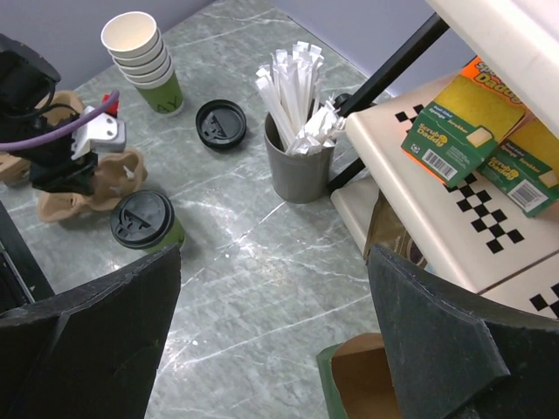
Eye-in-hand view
Guess how far the point at 61,313 is from the lens. Answer in a sentence.
That's 7.3 centimetres.

What's the camera's distance to the point at 246,40? Tell me briefly.
Around 77.0 centimetres.

Which is farther from the spot the photo was taken from, the point at 189,213 or the point at 471,209? Answer in a sentence.
The point at 189,213 is more distant.

camera to the point at 127,110 distance pls
Answer in a sentence.
It's about 70.9 centimetres away.

Tell me which of the point at 232,298 and the point at 450,189 sits nearer to the lens. Answer in a sentence.
It's the point at 450,189.

what's the real distance the point at 450,189 to the point at 189,213
Tell me briefly.
~42.9 centimetres

How much distance lies between the point at 471,209 and the point at 61,313, point to point? Answer in a sentence.
That's roughly 36.5 centimetres.

